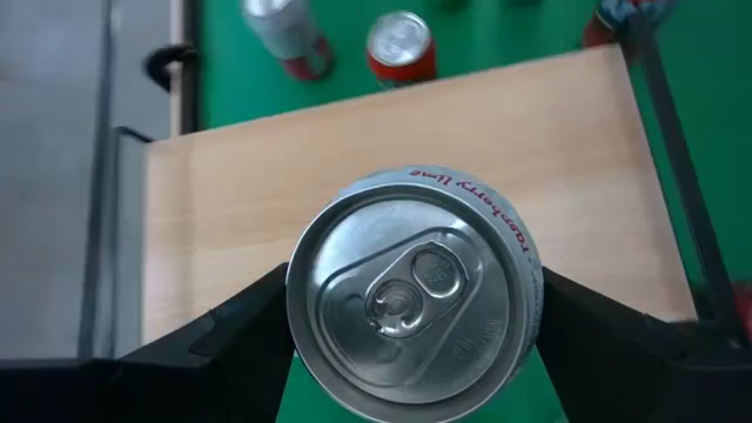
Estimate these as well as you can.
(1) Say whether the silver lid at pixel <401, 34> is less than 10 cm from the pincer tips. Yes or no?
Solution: No
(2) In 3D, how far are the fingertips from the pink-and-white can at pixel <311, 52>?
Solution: About 15.9 in
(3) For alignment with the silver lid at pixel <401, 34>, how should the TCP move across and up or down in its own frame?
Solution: Right by 0.3 in; up by 3.6 in
